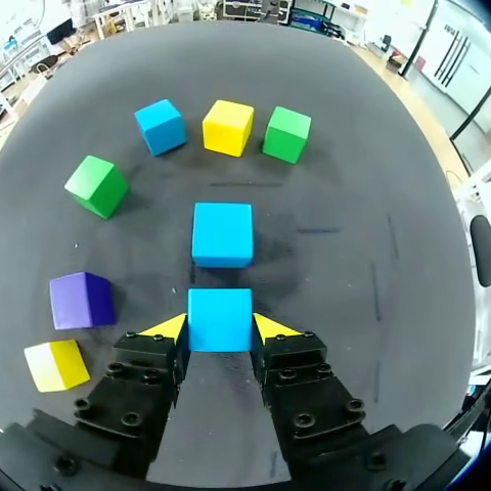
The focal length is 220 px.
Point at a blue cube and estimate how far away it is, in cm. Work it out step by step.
Location: (219, 312)
Endpoints: (188, 320), (252, 320)
Apparent size = 252 − 188 = 64 px
True size ≈ 2.8 cm
Depth = focal length × true size ÷ apparent size = 220 × 2.8 ÷ 64 = 9.6 cm
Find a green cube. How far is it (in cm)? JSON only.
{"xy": [287, 134], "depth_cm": 13.7}
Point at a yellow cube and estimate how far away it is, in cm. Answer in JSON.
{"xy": [228, 127], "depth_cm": 13.5}
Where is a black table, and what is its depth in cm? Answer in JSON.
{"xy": [374, 257], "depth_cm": 13.8}
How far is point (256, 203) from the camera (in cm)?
14.8
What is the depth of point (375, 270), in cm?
13.5
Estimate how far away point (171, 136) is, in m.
0.148
